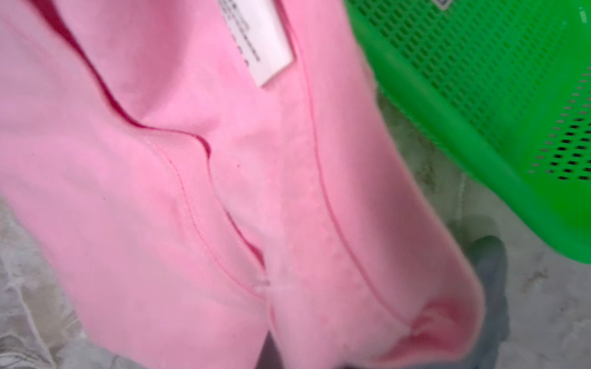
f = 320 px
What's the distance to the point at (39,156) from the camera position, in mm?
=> 156 mm
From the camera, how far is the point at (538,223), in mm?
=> 173 mm
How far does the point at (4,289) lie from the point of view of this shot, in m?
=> 0.212 m
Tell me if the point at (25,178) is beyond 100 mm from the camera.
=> Yep
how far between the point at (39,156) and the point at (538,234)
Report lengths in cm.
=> 26.1 cm
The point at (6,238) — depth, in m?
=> 0.209 m
